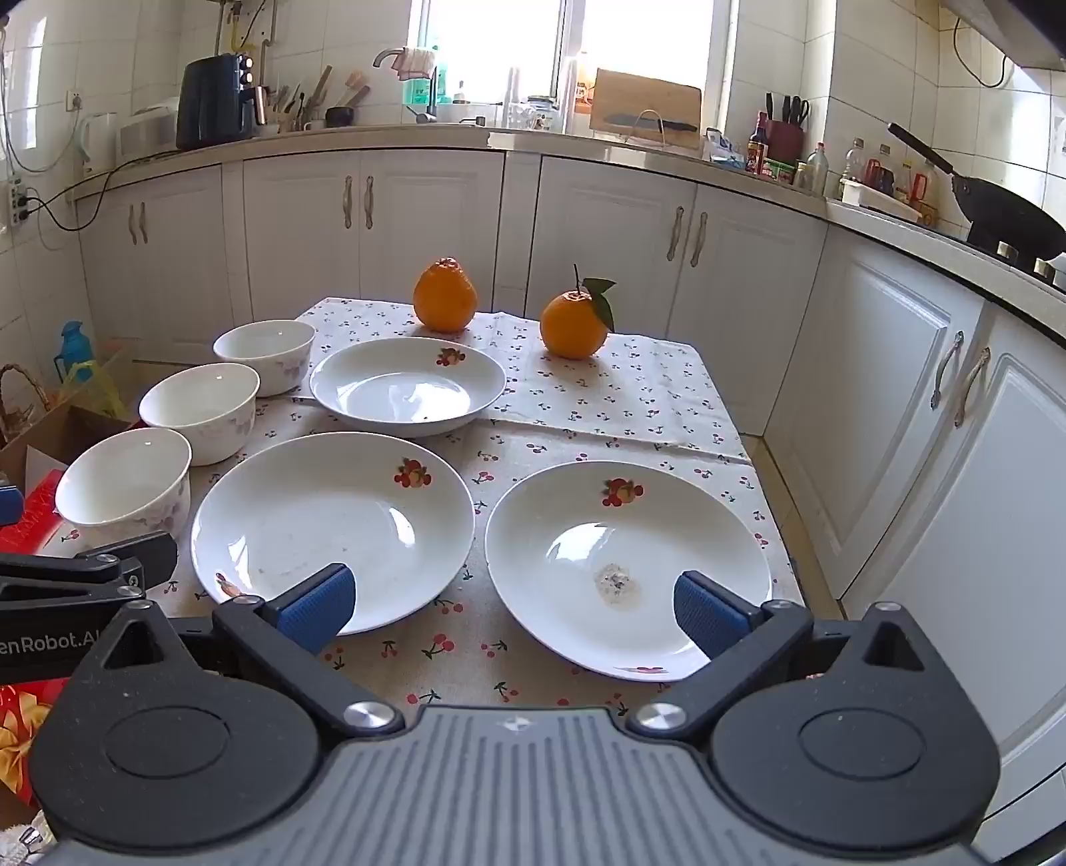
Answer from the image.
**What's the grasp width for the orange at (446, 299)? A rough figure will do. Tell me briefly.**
79mm, roughly.

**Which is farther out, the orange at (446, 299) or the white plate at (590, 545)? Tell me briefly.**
That's the orange.

